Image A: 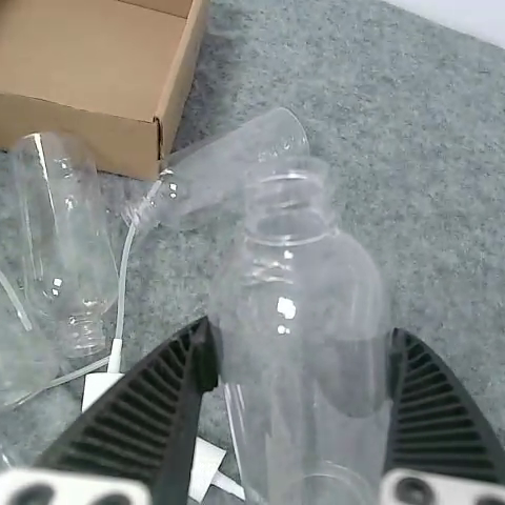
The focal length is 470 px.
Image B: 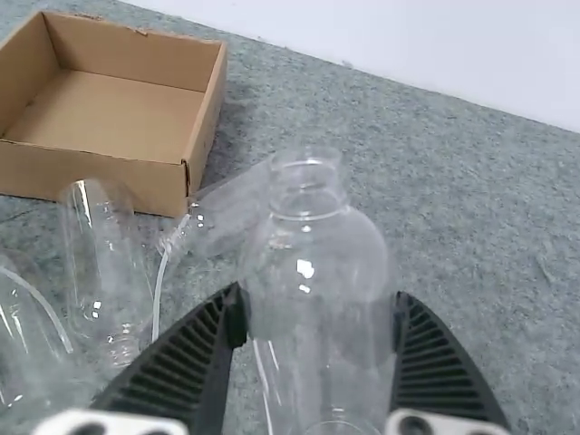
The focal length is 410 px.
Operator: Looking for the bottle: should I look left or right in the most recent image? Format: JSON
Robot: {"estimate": "left"}
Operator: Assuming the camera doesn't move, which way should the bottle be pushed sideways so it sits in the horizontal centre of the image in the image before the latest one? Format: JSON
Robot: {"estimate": "right"}
